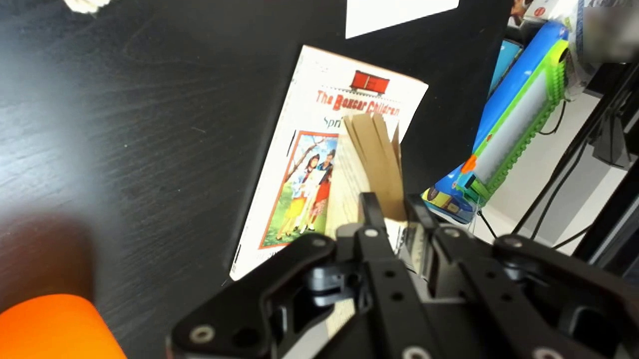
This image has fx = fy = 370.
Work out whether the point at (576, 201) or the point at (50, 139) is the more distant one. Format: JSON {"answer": "point at (576, 201)"}
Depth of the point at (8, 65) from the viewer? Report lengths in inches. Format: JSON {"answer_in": 5.8}
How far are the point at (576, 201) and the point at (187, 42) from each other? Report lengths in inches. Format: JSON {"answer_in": 34.5}
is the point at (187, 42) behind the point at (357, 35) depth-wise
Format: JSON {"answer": false}
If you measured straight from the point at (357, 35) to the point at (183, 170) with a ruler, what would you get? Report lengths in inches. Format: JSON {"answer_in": 5.9}
